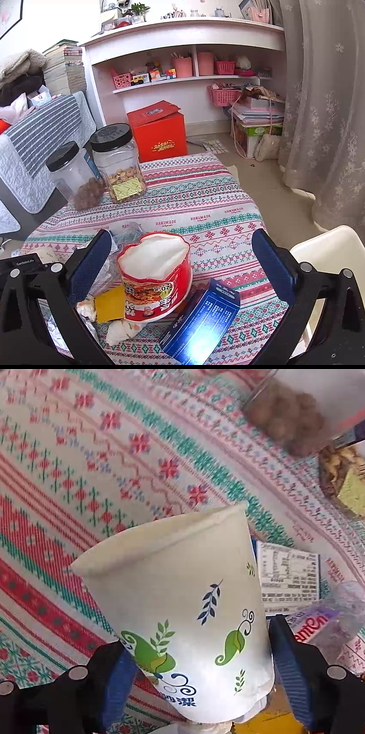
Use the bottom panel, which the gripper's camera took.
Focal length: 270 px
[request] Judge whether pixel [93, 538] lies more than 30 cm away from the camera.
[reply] no
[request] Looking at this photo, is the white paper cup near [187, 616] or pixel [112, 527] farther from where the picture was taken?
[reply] pixel [112, 527]
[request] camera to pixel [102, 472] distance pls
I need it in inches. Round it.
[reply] 7
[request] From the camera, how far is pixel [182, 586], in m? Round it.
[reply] 0.07
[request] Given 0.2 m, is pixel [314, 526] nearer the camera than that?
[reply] no
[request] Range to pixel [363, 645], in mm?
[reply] 263
